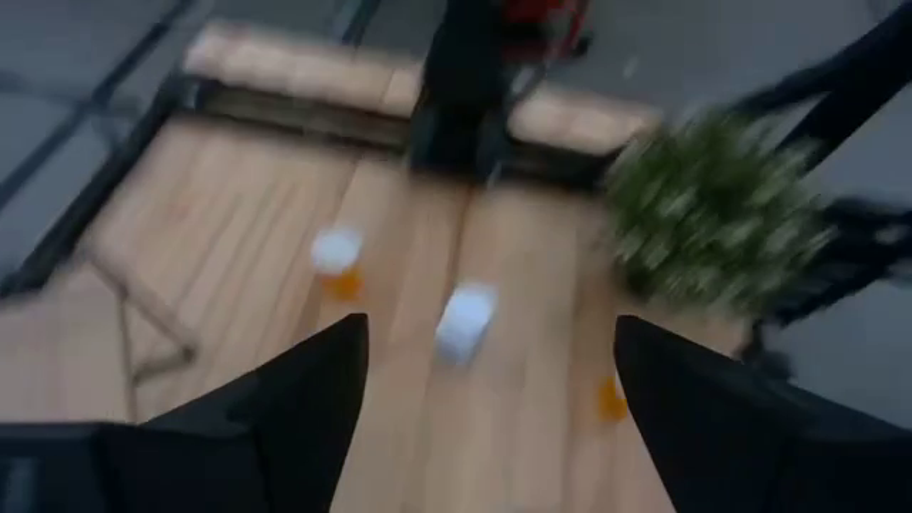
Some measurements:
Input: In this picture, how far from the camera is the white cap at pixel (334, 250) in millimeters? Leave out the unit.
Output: 431
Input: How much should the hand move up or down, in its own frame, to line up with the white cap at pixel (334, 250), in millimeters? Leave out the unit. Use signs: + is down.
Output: +82
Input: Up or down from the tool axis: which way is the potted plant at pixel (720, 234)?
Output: down
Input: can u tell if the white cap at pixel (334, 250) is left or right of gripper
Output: left
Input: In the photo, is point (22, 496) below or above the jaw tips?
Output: below
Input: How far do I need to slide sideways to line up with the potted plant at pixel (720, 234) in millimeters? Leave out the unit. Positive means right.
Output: +191
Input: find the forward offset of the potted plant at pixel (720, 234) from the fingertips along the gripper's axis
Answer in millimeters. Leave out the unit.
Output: 245
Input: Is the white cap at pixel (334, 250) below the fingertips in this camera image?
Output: no
